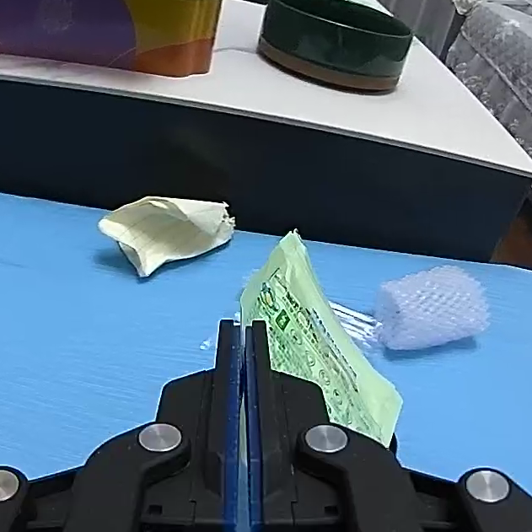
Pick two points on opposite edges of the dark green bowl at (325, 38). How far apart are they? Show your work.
Actual span ≈ 13.3 cm
Opposite edges: (263, 20), (404, 61)
Apparent span = √((404 - 263)² + (61 - 20)²) = 147 px
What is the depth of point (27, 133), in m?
0.377
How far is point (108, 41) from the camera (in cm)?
37.5
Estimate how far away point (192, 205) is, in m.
0.362
